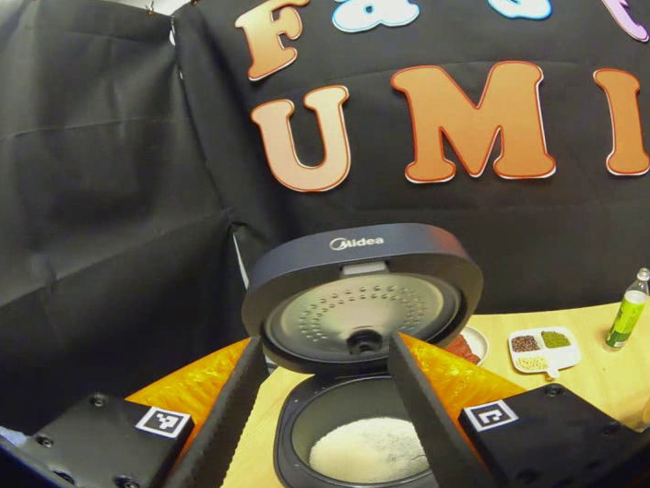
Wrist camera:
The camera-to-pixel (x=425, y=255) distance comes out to 0.196m.
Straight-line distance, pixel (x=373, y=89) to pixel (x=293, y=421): 0.751m.
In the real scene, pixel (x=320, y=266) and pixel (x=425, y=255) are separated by 0.073m, point to point.
